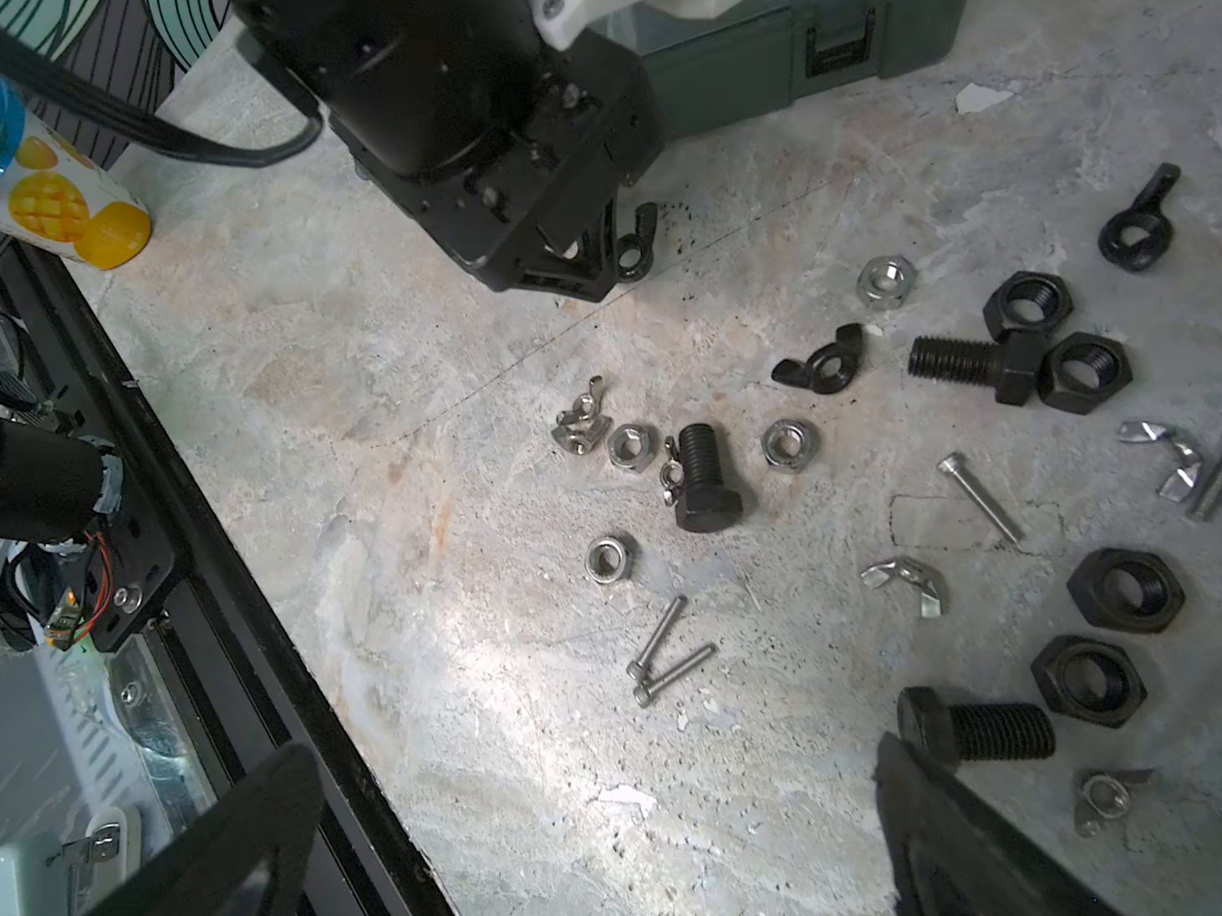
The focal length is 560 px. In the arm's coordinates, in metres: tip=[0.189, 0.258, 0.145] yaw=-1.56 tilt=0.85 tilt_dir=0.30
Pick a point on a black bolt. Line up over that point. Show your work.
Black bolt: pixel (984, 734)
Where the gripper would land: (694, 715)
Error right in the image ≈ 0.094 m
Error up in the image ≈ -0.002 m
Image right, in the arm's axes = (cos(yaw), sin(yaw)) = (cos(-1.56), sin(-1.56)) = (0.011, -1.000)
Image up, in the arm's axes = (-sin(yaw), cos(yaw)) = (1.000, 0.011)
Move = error right · image right + error up · image up = 0.094 · (0.011, -1.000) + (-0.002) · (1.000, 0.011) = (-0.001, -0.094) m
New position = tip + move = (0.189, 0.258) + (-0.001, -0.094) = (0.188, 0.164) m
Distance to move = √((-0.001)² + (-0.094)²) = 0.094 m
Already lined up (within 0.02 m)? 0.094 ≥ 0.02, so no
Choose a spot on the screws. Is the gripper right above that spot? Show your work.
Screws: pixel (679, 669)
Where the gripper would land: (694, 715)
Error right in the image ≈ -0.004 m
Error up in the image ≈ 0.016 m
Image right, in the arm's axes = (cos(yaw), sin(yaw)) = (cos(-1.56), sin(-1.56)) = (0.011, -1.000)
Image up, in the arm's axes = (-sin(yaw), cos(yaw)) = (1.000, 0.011)
Move = error right · image right + error up · image up = -0.004 · (0.011, -1.000) + 0.016 · (1.000, 0.011) = (0.016, 0.004) m
New position = tip + move = (0.189, 0.258) + (0.016, 0.004) = (0.205, 0.262) m
Distance to move = √(0.016² + 0.004²) = 0.016 m
Lined up (within 0.02 m)? 0.016 < 0.02, so yes
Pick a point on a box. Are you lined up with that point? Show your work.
Box: pixel (808, 36)
Where the gripper would land: (694, 715)
Error right in the image ≈ 0.071 m
Error up in the image ≈ 0.257 m
Image right, in the arm's axes = (cos(yaw), sin(yaw)) = (cos(-1.56), sin(-1.56)) = (0.011, -1.000)
Image up, in the arm's axes = (-sin(yaw), cos(yaw)) = (1.000, 0.011)
Move = error right · image right + error up · image up = 0.071 · (0.011, -1.000) + 0.257 · (1.000, 0.011) = (0.258, -0.068) m
New position = tip + move = (0.189, 0.258) + (0.258, -0.068) = (0.447, 0.190) m
Distance to move = √(0.258² + (-0.068)²) = 0.267 m
Lined up (within 0.02 m)? 0.267 ≥ 0.02, so no
